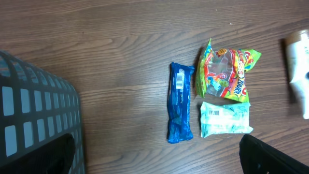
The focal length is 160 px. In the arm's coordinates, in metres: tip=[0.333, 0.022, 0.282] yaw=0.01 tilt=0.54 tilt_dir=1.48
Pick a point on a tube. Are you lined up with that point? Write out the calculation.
Tube: at (298, 63)
Going straight down, the gripper lands at: (147, 111)
Gap right in the picture ≈ 0.357 m
Gap up in the picture ≈ 0.118 m
Picture right, in the arm's axes = (cos(yaw), sin(yaw)) = (cos(0.01), sin(0.01)) = (1.000, 0.010)
Picture up, in the arm's axes = (-sin(yaw), cos(yaw)) = (-0.010, 1.000)
Move = gap right · picture right + gap up · picture up = 0.357 · (1.000, 0.010) + 0.118 · (-0.010, 1.000) = (0.356, 0.122) m
New position = tip + move = (0.333, 0.022) + (0.356, 0.122) = (0.689, 0.144) m
Length of the move = √(0.356² + 0.122²) = 0.376 m
Lined up (within 0.02 m)? 0.376 ≥ 0.02, so no
